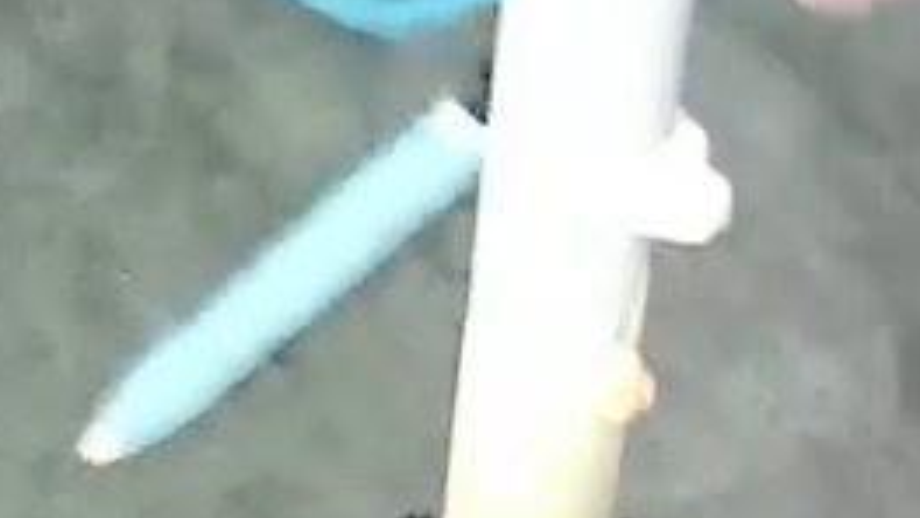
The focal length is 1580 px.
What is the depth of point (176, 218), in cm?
22.5
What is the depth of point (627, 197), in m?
0.113
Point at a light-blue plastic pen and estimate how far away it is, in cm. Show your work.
Location: (425, 169)
Endpoints: (254, 257), (309, 325)
Apparent span = √((309 - 254)² + (325 - 257)²) = 87 px
Physical span ≈ 1.2 cm
Depth = focal length · physical span / apparent span = 1580 · 1.2 / 87 = 21.8 cm
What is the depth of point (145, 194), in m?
0.223
